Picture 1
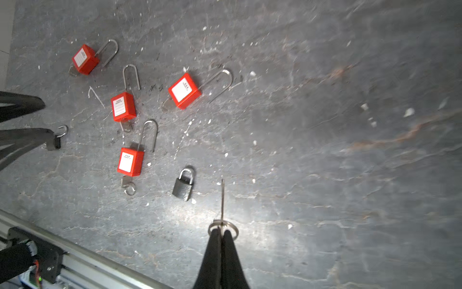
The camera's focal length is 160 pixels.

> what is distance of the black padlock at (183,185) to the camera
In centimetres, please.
27.9
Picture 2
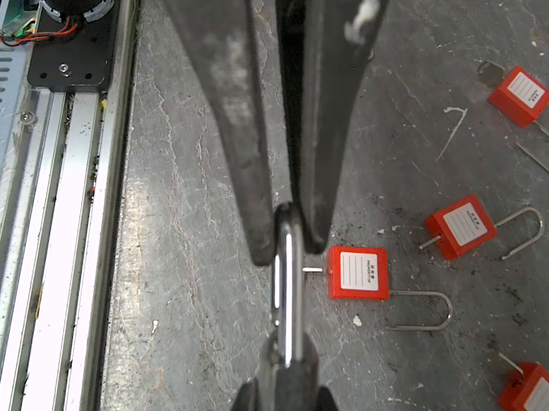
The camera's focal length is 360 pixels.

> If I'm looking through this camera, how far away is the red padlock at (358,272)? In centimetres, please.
28.5
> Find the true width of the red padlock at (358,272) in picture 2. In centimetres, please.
4.9
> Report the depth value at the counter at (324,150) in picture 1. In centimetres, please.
23.1
